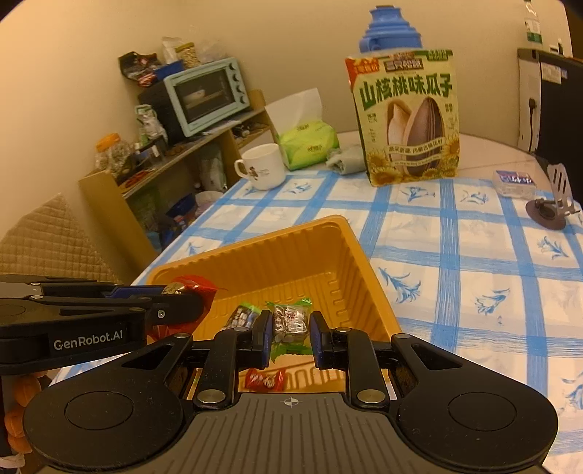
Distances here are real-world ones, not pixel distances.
- Distance (point (151, 136), point (453, 84)): 115.6 centimeters.
- point (151, 136) depth: 102.5 centimeters.
- point (453, 84) camera distance: 33.4 centimeters.
- point (193, 179) distance from viewpoint: 138.6 centimeters.
- depth at point (466, 368): 6.0 centimeters.
- point (104, 57) distance from viewpoint: 79.6 centimeters.
